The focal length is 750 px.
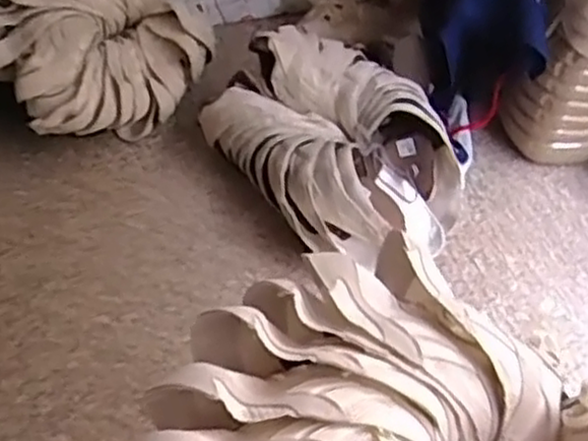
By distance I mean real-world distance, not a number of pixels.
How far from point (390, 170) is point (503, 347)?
629mm

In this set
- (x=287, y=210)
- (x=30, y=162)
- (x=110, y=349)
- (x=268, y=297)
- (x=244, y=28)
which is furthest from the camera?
(x=244, y=28)

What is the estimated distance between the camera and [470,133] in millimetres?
1329

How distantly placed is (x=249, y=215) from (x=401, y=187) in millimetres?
246

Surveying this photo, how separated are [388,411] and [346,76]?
2.571 ft

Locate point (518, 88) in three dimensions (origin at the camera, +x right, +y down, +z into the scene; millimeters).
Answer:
(396, -232, 1303)

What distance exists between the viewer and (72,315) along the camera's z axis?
104.6cm

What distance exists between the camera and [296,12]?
1629 mm

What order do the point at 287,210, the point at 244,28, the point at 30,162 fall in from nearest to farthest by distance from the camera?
1. the point at 287,210
2. the point at 30,162
3. the point at 244,28

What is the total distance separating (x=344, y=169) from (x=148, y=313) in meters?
0.34

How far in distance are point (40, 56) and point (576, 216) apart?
2.993 feet

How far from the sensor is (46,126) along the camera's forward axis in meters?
1.17

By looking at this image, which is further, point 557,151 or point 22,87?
point 557,151

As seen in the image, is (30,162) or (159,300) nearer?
(159,300)

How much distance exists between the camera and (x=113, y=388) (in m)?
0.94

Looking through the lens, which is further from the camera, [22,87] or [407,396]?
[22,87]

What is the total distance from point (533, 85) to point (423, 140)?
237 millimetres

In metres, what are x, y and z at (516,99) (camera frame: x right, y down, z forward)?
(0.396, -0.216, 1.317)

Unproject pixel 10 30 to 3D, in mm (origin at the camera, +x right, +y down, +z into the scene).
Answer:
(-457, -306, 1233)

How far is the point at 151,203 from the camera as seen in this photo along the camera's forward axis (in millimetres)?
1220

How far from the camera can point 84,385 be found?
961 millimetres

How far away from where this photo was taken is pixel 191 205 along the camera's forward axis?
1219 mm

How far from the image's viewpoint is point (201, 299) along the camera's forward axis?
1.07 m
